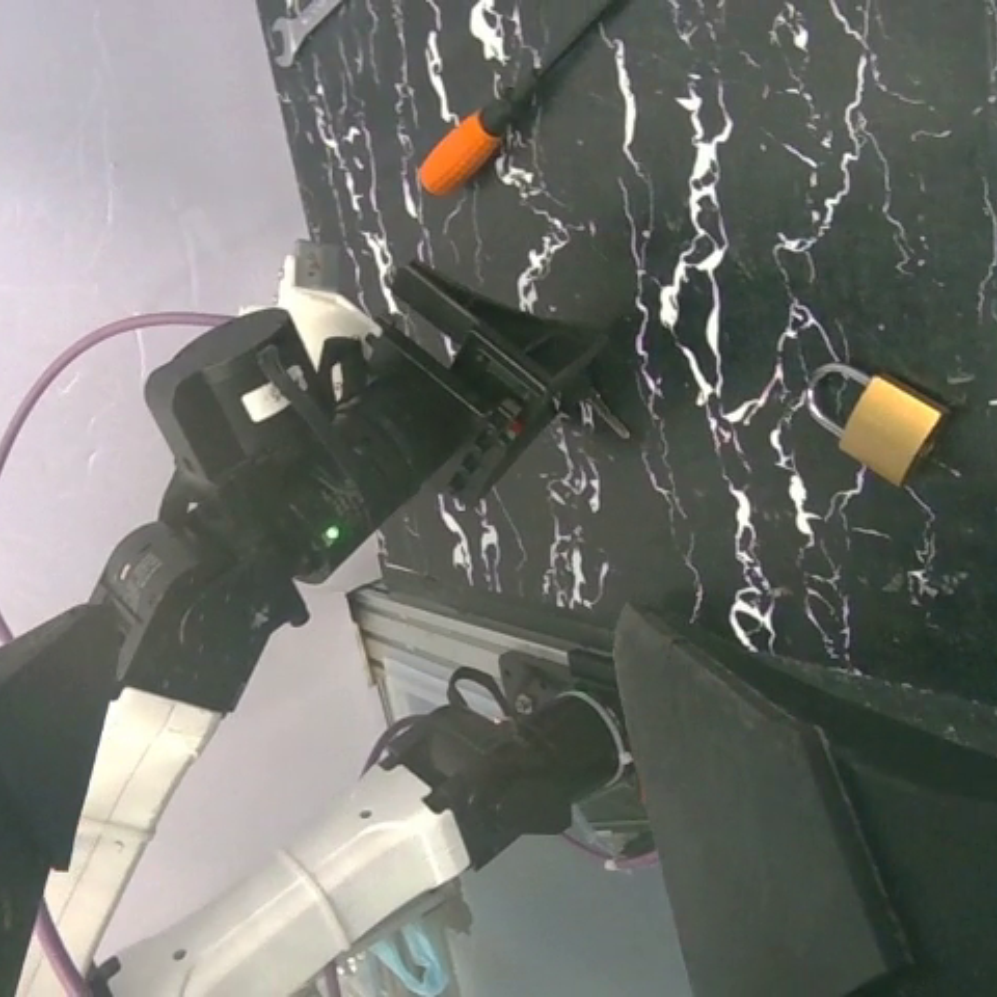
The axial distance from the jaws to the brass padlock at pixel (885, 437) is 17 cm.
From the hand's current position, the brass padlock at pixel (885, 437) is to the right.
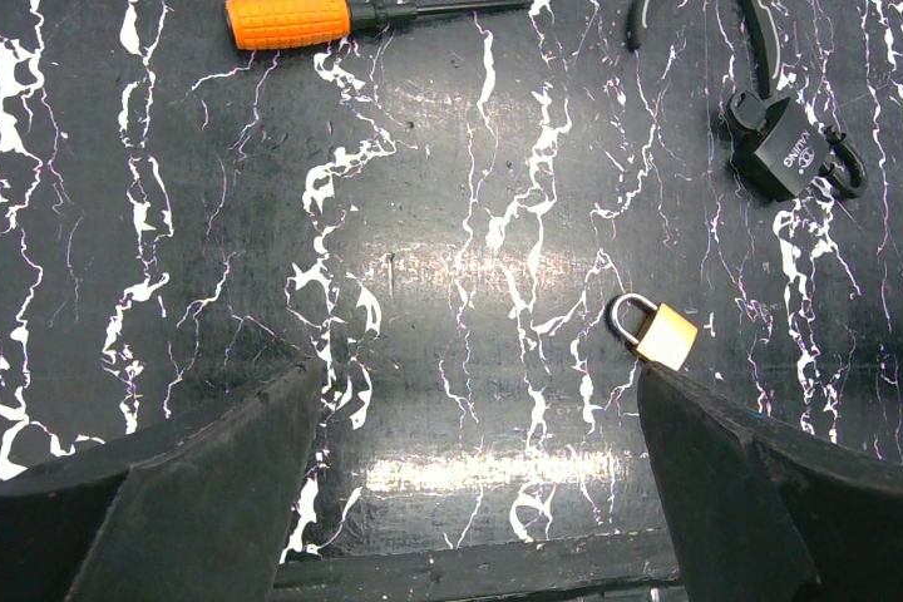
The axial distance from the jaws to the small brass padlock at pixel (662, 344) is 12 cm.
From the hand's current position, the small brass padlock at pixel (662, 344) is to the right.
